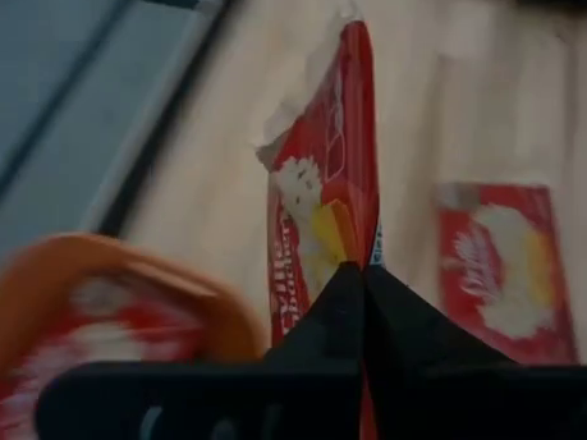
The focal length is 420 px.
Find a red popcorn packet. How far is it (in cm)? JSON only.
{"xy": [501, 282], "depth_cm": 34.7}
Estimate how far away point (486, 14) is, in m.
0.475
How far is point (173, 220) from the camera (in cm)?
38.5
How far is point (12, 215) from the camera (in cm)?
135.4
